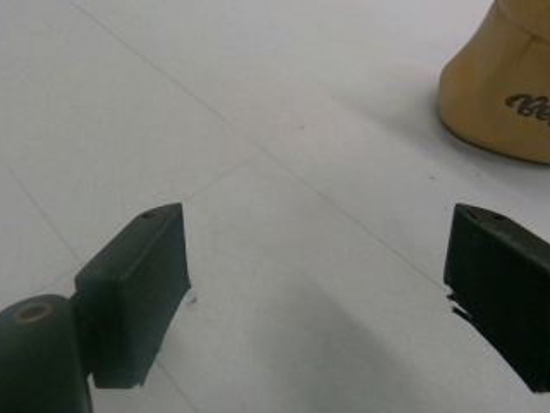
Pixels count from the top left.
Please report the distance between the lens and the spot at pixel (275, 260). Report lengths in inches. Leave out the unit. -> 5.7
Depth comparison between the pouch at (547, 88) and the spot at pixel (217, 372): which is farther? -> pouch at (547, 88)
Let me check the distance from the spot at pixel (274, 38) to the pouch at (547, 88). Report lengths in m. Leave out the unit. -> 0.159
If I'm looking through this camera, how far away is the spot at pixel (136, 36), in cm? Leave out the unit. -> 23.3
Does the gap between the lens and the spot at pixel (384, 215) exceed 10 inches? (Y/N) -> N
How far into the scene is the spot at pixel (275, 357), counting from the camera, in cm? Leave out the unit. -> 12.3
